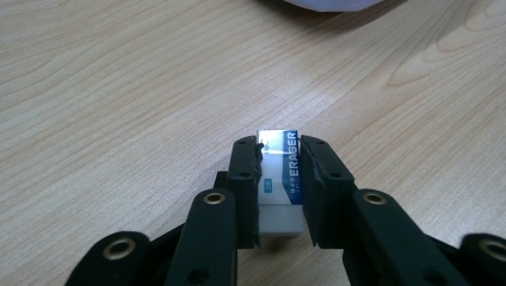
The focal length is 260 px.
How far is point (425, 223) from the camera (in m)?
0.106
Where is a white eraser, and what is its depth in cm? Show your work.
Pixel: (279, 186)
Edges: (278, 130), (281, 235)
Size in pixels = √((281 - 278)² + (235 - 130)²) = 105 px
Physical size ≈ 3.9 cm
Distance from the camera = focal length · physical size / size in pixels = 260 · 3.9 / 105 = 9.7 cm
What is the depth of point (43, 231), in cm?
10.4
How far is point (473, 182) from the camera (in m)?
0.114
